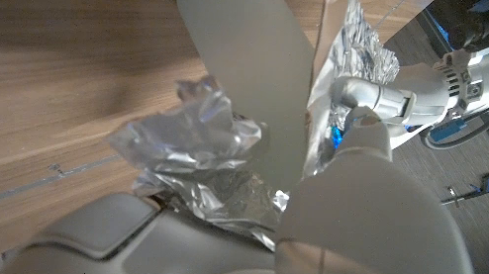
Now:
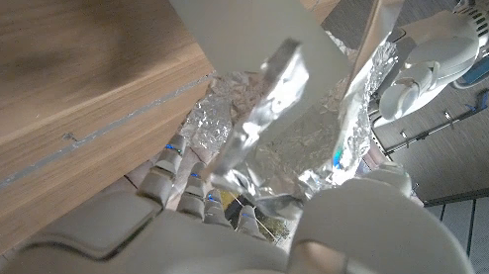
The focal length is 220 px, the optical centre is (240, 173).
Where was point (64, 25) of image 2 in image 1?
[61, 77]
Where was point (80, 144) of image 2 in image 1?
[67, 175]
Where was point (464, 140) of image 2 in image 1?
[470, 220]
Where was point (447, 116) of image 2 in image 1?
[452, 192]
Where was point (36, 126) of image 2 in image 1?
[19, 156]
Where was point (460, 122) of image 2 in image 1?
[465, 201]
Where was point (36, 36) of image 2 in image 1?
[29, 84]
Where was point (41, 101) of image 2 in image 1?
[28, 136]
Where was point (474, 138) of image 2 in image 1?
[480, 220]
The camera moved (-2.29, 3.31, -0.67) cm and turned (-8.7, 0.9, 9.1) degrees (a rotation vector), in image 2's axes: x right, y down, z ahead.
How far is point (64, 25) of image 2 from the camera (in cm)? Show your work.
Same point in image 1: (61, 77)
Lens distortion: small, but non-square pixels can throw off triangulation
Depth ≈ 17.3 cm
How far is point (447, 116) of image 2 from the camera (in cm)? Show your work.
Same point in image 1: (452, 192)
Lens distortion: small
Corrected for the turn = (452, 192) rotated by (8.7, -0.9, -9.1) degrees = (445, 125)
Parallax in y = 125 − 116 = 9 px, too small to triangulate
Depth ≈ 186.9 cm
